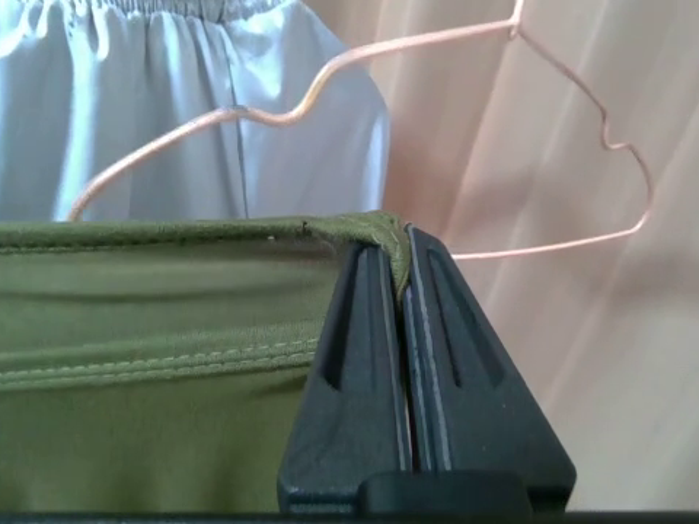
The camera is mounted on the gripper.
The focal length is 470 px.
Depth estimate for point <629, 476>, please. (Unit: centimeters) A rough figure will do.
50 centimeters or so.
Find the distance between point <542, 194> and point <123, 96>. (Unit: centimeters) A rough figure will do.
My estimate is 36 centimeters.
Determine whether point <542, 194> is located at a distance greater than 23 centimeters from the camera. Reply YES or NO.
YES.
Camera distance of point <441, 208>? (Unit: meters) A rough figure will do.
0.48 meters, roughly.
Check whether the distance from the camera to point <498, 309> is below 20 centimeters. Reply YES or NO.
NO.
